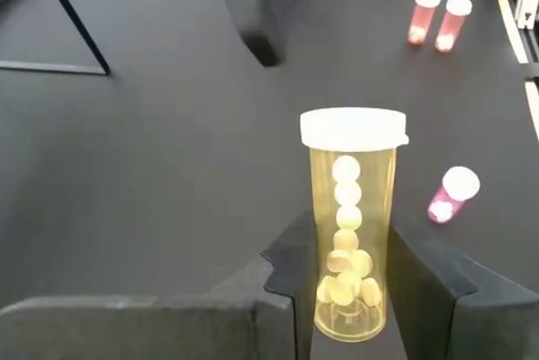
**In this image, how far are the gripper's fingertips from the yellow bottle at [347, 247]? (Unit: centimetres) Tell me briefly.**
1.6 cm.

